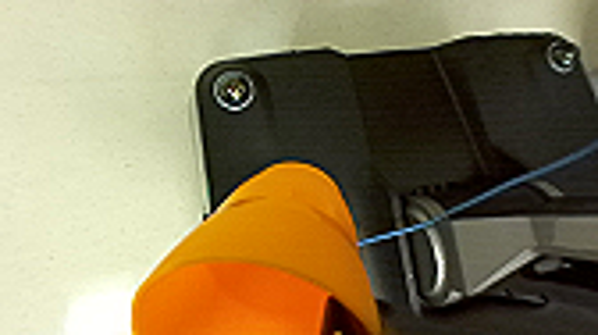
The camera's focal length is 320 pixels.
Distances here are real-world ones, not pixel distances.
**Question:** How far is point (553, 226) from point (254, 69)? Tell me briefly.
**Answer:** Looks like 379 millimetres.

**Question:** Checking: how far is point (261, 201) from my camera right now? Tell me briefly.
**Answer:** Approximately 141 millimetres.

**Question:** the depth at point (553, 226)? Tell me briefly.
**Answer:** About 256 millimetres from the camera.

